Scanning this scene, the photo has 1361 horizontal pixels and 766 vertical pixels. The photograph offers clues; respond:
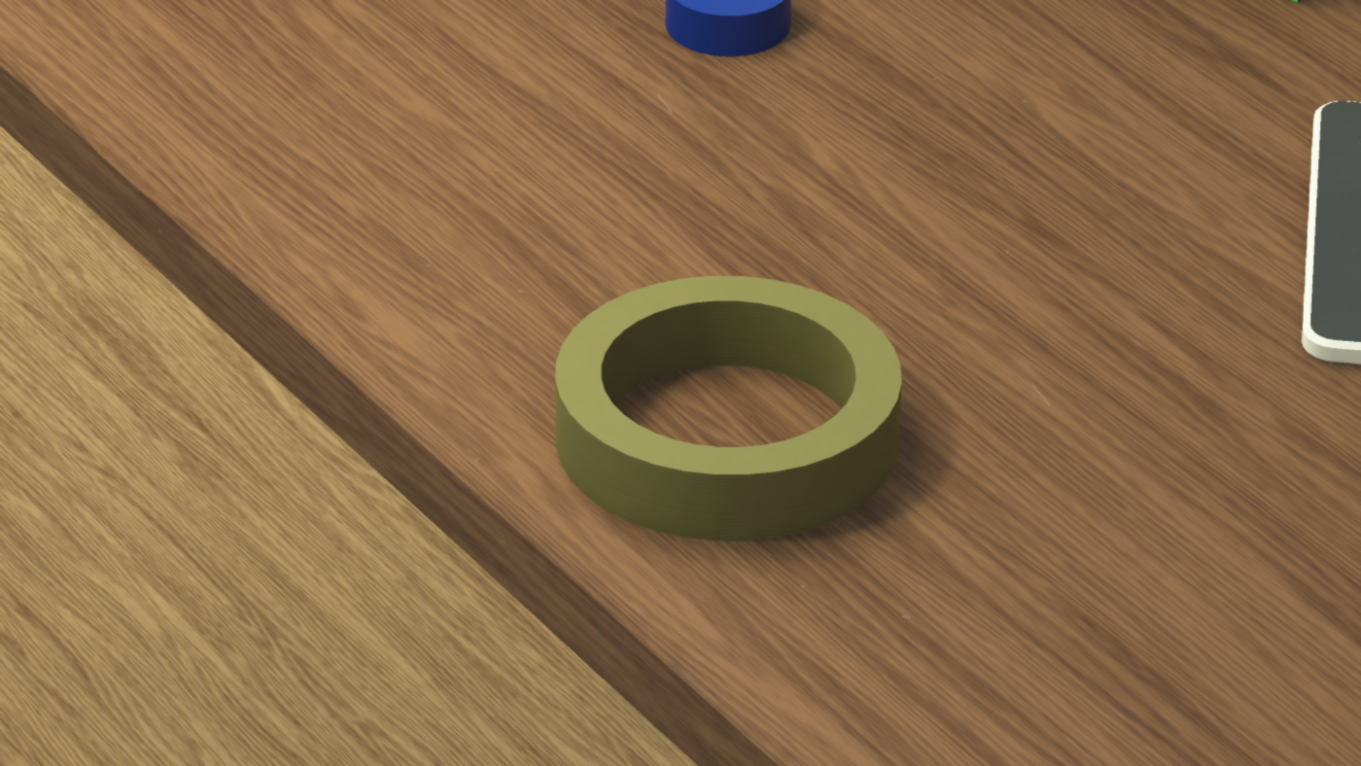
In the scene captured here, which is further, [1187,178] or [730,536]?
[1187,178]

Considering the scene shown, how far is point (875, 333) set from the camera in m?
1.545

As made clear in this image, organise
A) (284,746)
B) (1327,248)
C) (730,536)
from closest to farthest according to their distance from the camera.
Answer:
(730,536)
(1327,248)
(284,746)

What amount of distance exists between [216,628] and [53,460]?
19.7 centimetres

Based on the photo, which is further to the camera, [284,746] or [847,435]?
[284,746]

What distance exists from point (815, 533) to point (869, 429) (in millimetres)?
34

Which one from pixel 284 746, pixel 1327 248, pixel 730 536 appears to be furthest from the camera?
pixel 284 746

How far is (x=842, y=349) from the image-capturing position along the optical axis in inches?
60.73

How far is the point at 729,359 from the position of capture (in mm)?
1571

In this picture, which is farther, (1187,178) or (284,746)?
(284,746)

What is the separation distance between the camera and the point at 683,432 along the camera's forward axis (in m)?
1.544

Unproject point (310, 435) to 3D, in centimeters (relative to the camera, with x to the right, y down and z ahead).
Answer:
(-22.5, 3.2, 312.9)

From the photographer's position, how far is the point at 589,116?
168.9 cm

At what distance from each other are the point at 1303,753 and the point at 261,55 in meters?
0.479

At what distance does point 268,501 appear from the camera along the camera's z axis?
10.086ft

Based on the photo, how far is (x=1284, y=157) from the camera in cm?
167.2

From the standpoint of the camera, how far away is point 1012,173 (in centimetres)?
166.3

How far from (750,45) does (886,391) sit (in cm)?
23.2

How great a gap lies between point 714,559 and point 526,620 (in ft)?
4.906

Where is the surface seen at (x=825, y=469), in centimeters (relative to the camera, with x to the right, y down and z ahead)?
(4.2, 2.5, 149.5)

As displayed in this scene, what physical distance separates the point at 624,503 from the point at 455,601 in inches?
59.04

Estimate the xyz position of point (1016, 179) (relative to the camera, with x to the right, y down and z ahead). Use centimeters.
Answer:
(10.9, -6.6, 166.0)

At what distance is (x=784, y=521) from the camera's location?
1499 mm
